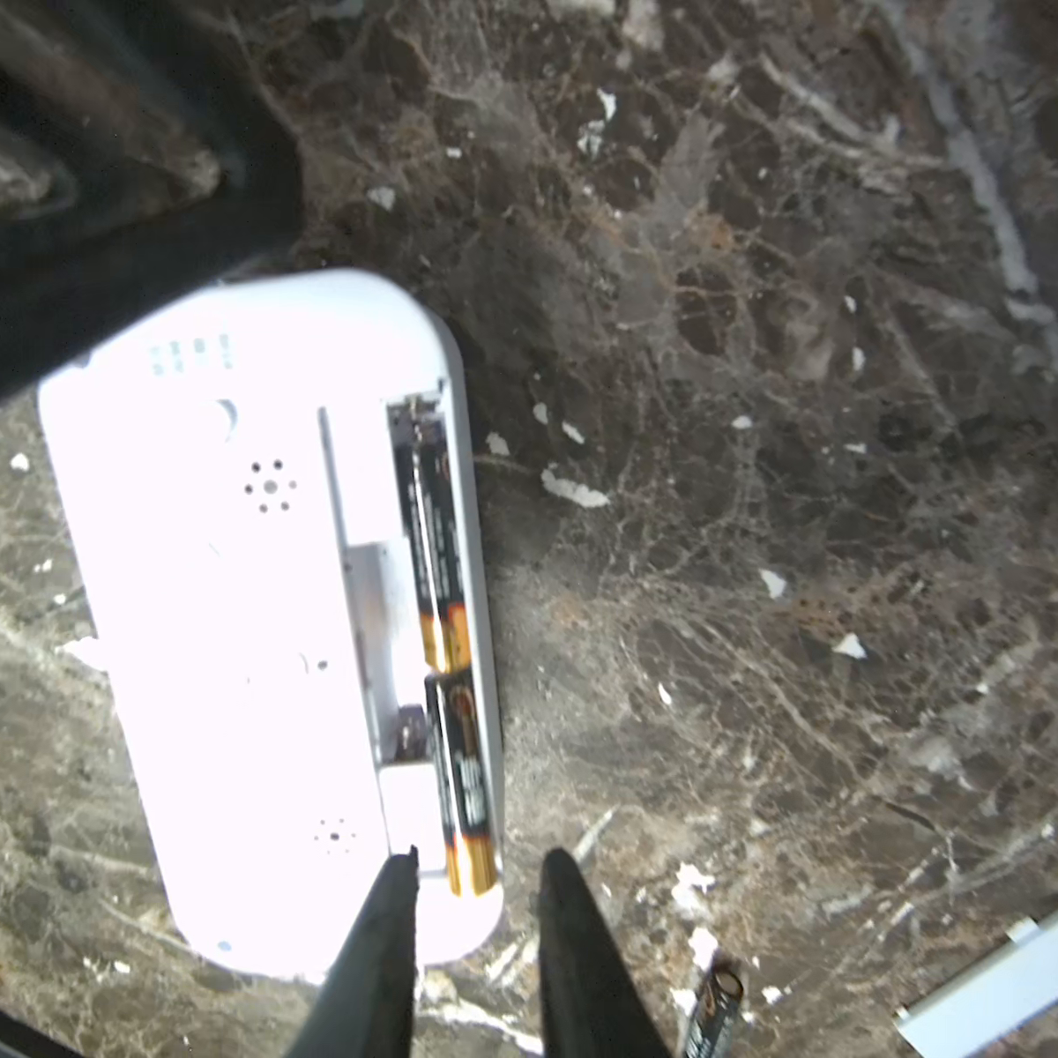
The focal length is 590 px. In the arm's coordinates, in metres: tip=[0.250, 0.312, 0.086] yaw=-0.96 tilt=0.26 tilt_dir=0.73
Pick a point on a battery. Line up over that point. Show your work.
Battery: pixel (462, 787)
Where the gripper would land: (477, 785)
Offset right in the picture ≈ -0.003 m
Offset up in the picture ≈ 0.000 m
Picture right, in the arm's axes = (cos(yaw), sin(yaw)) = (cos(-0.96), sin(-0.96)) = (0.574, -0.819)
Picture up, in the arm's axes = (-sin(yaw), cos(yaw)) = (0.819, 0.574)
Move = offset right · picture right + offset up · picture up = -0.003 · (0.574, -0.819) + 0.000 · (0.819, 0.574) = (-0.002, 0.002) m
Goal = tip + move = (0.250, 0.312) + (-0.002, 0.002) = (0.248, 0.314) m
Length of the move = √((-0.002)² + 0.002²) = 0.003 m
Already lined up (within 0.02 m)? 0.003 < 0.02, so yes
